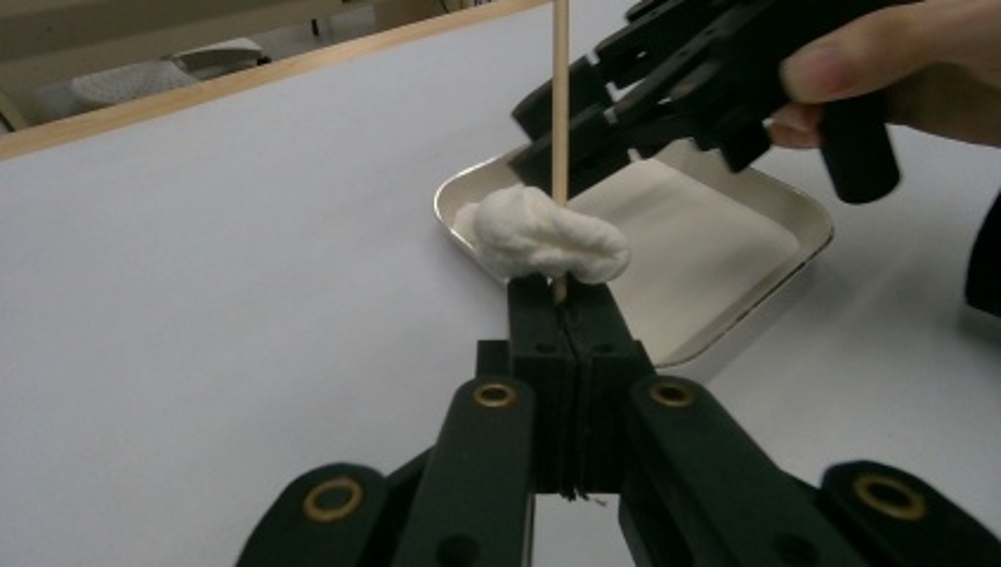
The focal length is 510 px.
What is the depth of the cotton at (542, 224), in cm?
9.8
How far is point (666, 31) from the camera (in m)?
0.218
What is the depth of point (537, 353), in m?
0.081
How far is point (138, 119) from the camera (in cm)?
40.4
